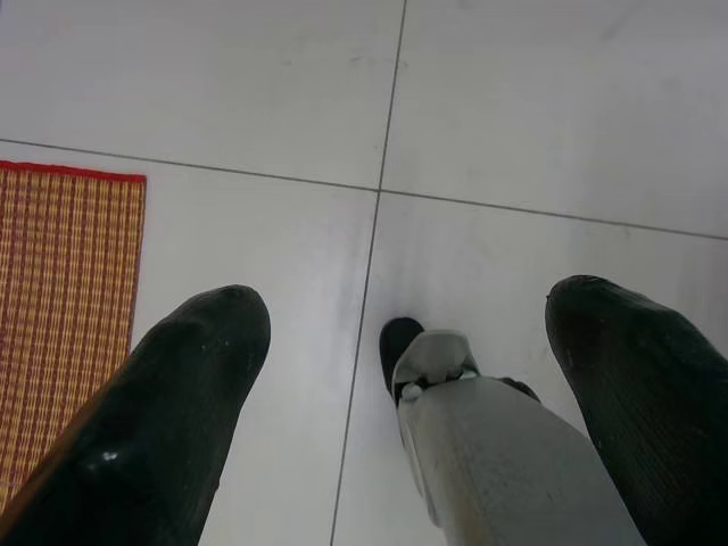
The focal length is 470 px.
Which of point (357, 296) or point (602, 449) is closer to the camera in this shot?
point (602, 449)

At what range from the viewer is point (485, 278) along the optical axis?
63.6 cm

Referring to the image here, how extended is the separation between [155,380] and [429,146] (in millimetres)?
632

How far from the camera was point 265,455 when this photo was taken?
0.618 metres

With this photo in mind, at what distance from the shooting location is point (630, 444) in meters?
0.075

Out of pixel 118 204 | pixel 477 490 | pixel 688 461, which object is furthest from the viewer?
pixel 118 204

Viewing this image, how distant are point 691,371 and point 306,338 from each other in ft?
1.912

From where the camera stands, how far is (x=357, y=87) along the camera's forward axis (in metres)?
0.652

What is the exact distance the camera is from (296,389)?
622mm

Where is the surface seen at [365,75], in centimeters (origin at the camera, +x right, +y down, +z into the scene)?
(-0.3, -27.9, 65.4)

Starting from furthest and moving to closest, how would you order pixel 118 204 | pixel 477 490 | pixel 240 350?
pixel 118 204 → pixel 477 490 → pixel 240 350

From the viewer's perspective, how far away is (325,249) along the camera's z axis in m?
0.636

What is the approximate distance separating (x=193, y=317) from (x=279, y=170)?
0.587m

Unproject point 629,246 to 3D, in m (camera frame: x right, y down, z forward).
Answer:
(0.369, -0.037, 0.649)

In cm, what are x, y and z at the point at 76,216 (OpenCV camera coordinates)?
(-39.4, -7.5, 62.3)

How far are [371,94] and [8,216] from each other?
0.521 m

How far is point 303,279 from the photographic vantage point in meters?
0.632

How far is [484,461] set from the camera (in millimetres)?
165

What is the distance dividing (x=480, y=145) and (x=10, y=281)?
0.668 meters

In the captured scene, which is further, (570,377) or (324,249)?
(324,249)

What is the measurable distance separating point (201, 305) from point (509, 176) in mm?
630

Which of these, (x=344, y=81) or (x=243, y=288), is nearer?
(x=243, y=288)

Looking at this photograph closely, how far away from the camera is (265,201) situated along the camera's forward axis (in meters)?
0.639
